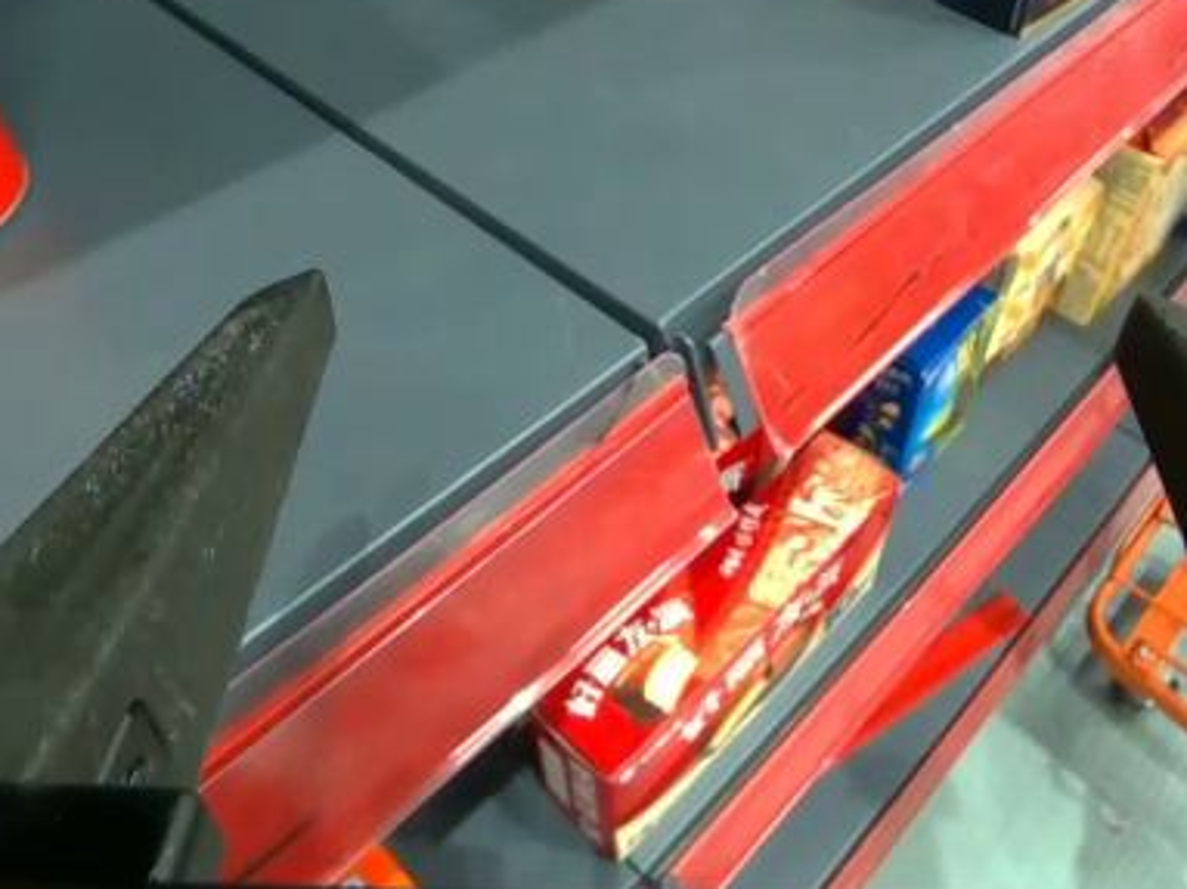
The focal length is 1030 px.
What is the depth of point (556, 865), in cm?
56.2
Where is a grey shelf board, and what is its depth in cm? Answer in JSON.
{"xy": [649, 66], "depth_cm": 31.8}
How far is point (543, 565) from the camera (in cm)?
21.4
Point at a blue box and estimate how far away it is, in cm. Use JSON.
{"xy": [903, 419], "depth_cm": 66.4}
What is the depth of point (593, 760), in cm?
49.1
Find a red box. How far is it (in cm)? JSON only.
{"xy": [655, 704], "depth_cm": 50.5}
